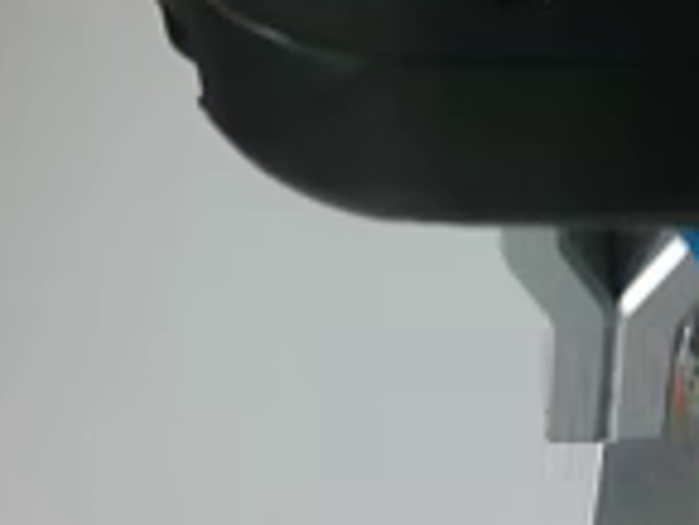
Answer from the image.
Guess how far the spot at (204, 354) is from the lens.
427 mm
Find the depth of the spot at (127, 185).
481 mm
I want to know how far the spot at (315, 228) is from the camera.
438 mm
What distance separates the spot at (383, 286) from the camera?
416 mm
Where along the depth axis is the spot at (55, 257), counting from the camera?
476 mm
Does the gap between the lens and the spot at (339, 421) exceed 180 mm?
Yes
